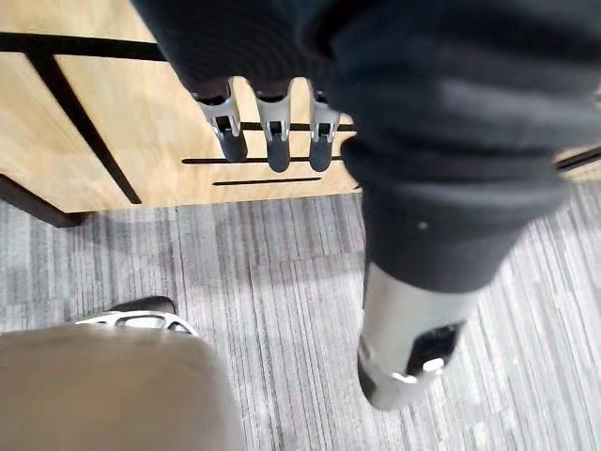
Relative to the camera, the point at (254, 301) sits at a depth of 629 mm.
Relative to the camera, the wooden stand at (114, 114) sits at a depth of 258 mm.
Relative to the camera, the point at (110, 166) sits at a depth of 347 mm.
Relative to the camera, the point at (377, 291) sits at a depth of 79 mm.
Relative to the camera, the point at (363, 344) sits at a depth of 92 mm.
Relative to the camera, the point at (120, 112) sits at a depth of 257 mm.
